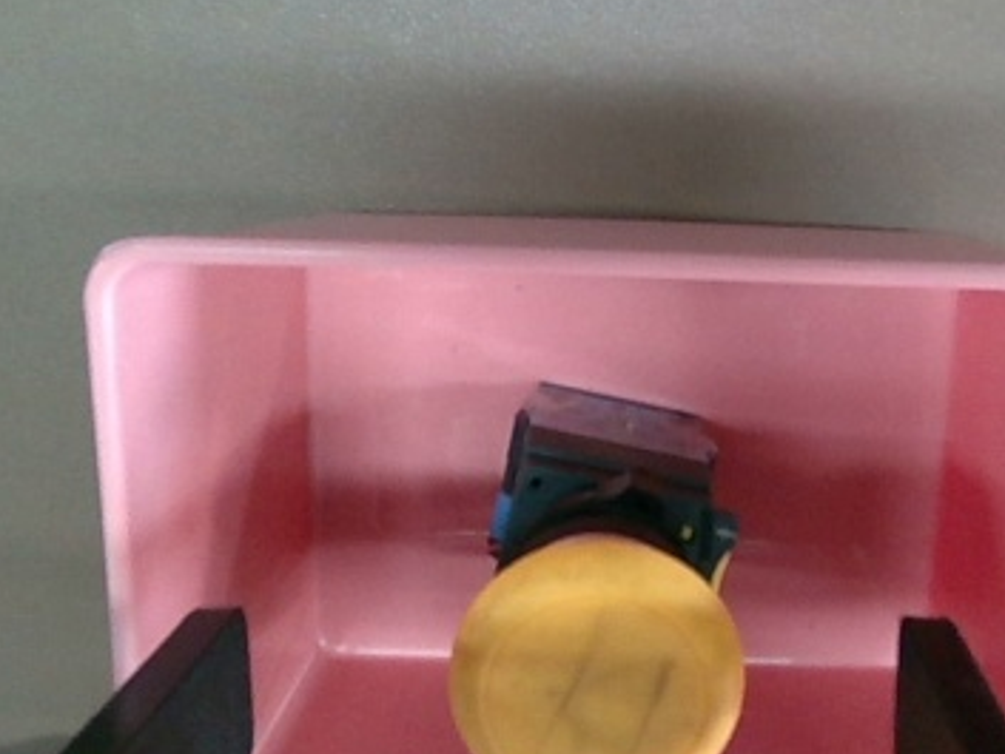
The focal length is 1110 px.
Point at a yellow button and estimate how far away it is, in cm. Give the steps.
Location: (596, 658)
Endpoints: (451, 675), (741, 675)
Size in pixels = 741 - 451 = 290 px
Actual size ≈ 3.8 cm
Distance from the camera = focal length × actual size / size in pixels = 1110 × 3.8 / 290 = 14.5 cm
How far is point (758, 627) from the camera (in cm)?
22.8
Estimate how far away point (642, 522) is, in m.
0.166
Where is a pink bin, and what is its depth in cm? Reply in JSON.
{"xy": [938, 416], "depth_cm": 22.0}
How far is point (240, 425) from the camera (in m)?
0.182
